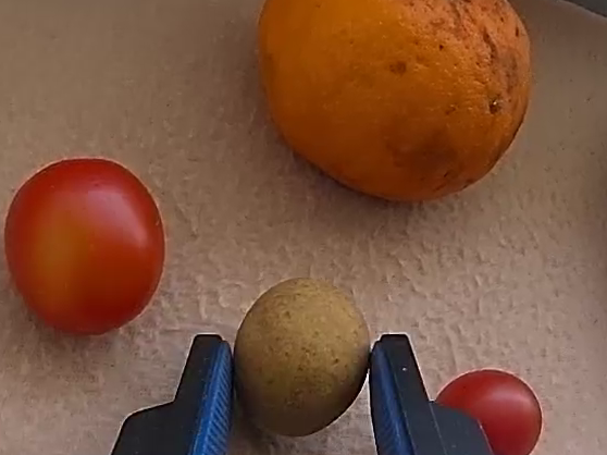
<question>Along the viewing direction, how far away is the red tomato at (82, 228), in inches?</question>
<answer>4.4 inches.</answer>
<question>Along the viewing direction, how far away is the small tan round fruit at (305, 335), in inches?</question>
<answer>4.6 inches.</answer>
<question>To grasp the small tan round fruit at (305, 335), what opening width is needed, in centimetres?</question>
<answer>2.4 centimetres.</answer>
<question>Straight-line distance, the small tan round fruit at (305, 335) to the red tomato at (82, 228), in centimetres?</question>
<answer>4.4 centimetres.</answer>
